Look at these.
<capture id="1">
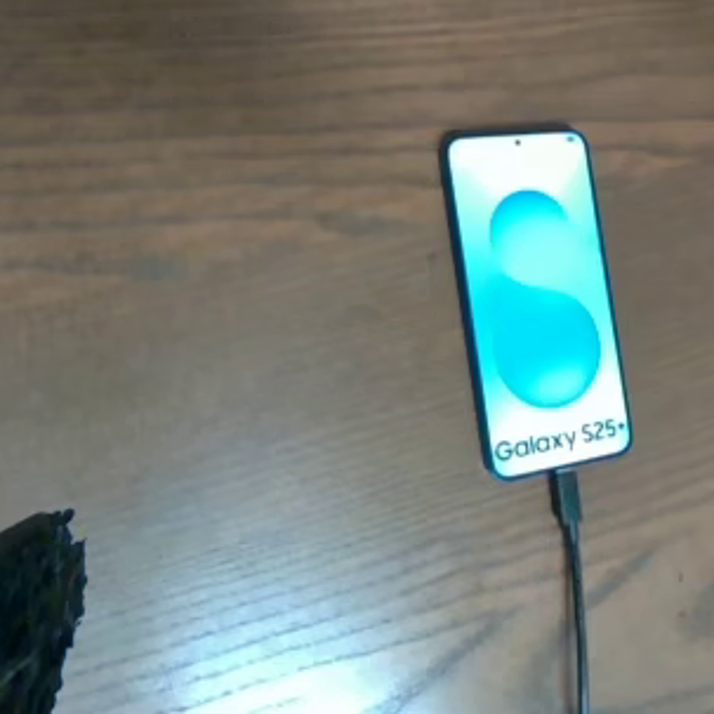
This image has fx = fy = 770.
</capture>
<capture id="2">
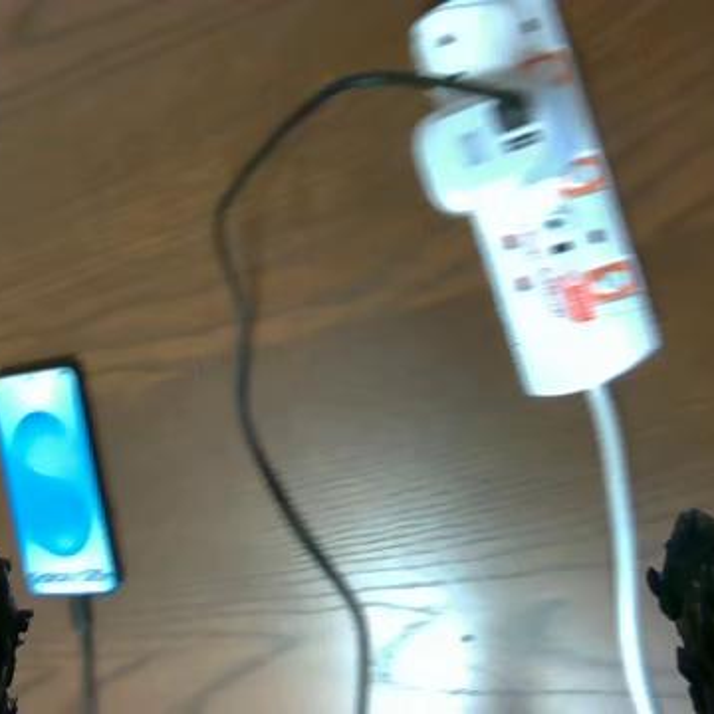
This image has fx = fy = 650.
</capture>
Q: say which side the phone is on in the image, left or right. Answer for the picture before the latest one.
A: right
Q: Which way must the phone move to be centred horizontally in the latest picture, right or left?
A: right
